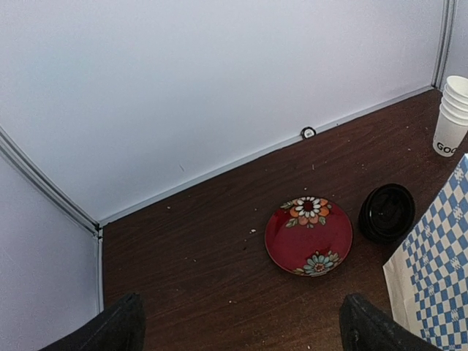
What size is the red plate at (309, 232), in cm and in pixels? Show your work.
Real span ≈ 15.4 cm
Opposite edges: (265, 236), (352, 236)
Span in the image = 352 - 265 = 87 px
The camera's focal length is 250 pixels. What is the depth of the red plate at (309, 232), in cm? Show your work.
Distance = focal length × real span / span in the image = 250 × 15.4 / 87 = 44.3 cm
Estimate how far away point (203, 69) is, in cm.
43.3
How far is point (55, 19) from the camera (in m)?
0.267
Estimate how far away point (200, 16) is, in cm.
35.9
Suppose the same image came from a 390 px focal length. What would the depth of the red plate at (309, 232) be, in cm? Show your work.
Distance = focal length × real span / span in the image = 390 × 15.4 / 87 = 69.0 cm
